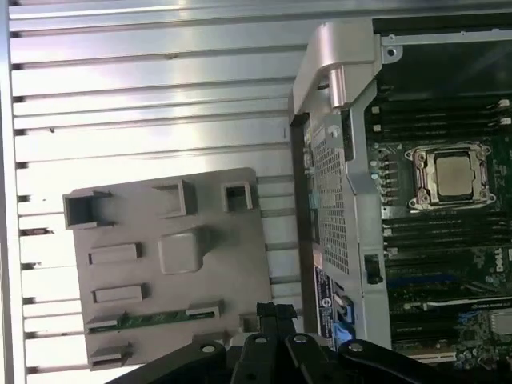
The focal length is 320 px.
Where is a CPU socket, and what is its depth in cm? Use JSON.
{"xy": [450, 171], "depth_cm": 35.6}
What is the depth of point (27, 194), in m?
0.371
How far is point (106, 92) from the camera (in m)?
0.378
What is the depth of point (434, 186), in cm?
35.7
